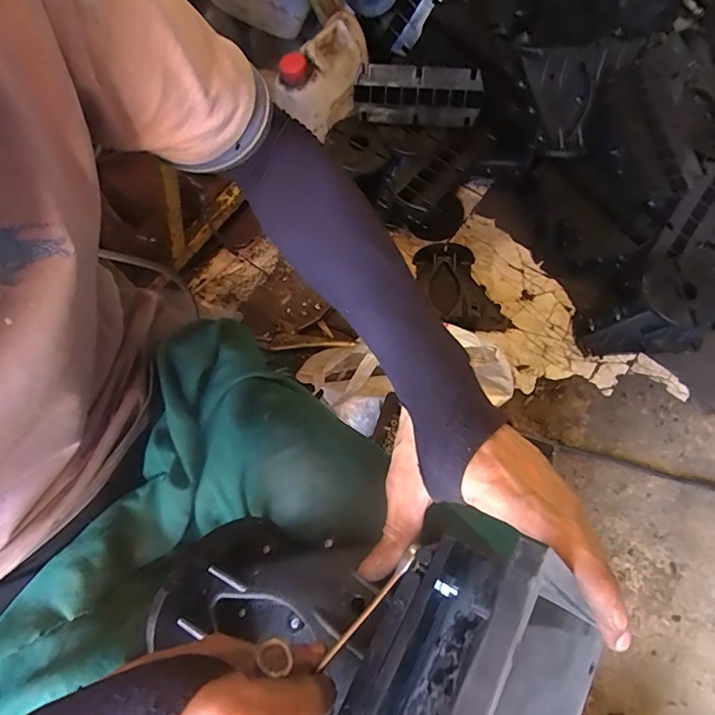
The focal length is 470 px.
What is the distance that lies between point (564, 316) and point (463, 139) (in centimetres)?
37.4

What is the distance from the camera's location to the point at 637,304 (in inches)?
29.15

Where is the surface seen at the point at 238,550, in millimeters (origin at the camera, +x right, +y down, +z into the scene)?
(-85, 138, 337)

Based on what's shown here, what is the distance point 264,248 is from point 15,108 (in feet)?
2.435

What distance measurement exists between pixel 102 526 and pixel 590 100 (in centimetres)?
90.0

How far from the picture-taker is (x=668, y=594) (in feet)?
2.292

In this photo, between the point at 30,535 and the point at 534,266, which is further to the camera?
the point at 534,266

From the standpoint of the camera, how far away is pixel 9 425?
0.281 meters

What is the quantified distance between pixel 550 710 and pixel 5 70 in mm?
442

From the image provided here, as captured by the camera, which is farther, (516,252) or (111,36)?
(516,252)

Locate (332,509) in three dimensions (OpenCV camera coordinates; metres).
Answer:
(-0.018, 0.111, 0.348)

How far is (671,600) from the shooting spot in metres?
0.696

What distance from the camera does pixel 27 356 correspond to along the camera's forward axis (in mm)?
275

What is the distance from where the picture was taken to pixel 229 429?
15.33 inches

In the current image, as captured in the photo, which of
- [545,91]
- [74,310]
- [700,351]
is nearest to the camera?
[74,310]

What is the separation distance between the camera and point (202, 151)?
314mm

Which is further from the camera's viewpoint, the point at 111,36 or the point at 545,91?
the point at 545,91

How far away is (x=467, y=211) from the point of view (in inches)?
37.97

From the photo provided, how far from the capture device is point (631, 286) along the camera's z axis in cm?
80.4

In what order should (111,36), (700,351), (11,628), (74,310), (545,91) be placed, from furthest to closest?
(700,351) → (545,91) → (11,628) → (74,310) → (111,36)

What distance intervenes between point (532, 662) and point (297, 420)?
23.1 centimetres

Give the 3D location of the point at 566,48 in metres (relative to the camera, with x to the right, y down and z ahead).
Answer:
(0.319, -0.472, 0.725)

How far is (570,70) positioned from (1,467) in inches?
35.33
